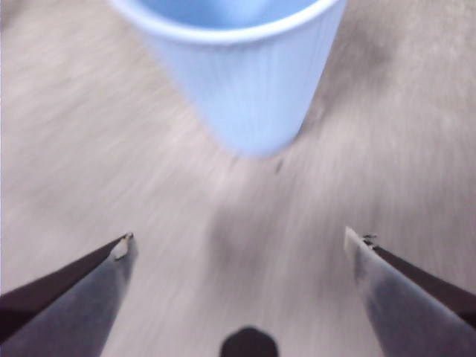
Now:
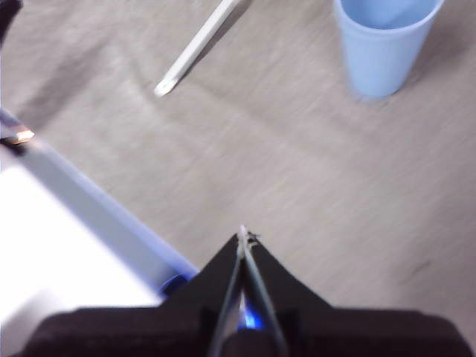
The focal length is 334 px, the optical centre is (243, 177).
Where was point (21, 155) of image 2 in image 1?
out of view
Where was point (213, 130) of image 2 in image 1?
out of view
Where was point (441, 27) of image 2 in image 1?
[343, 21]
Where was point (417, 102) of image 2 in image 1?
[332, 155]
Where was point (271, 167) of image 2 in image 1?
hidden
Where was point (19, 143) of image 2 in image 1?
out of view
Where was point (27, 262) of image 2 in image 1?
out of view
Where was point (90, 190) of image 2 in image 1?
out of view
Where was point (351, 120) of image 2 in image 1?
[225, 204]
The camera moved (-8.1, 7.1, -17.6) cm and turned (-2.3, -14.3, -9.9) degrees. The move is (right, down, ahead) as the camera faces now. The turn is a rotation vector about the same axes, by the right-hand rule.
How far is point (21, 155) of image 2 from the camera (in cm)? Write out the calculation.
Match in image 1: out of view, so can't triangulate
Estimated depth ≈ 46.6 cm
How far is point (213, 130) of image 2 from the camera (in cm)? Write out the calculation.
Match in image 1: out of view, so can't triangulate
Estimated depth ≈ 40.5 cm
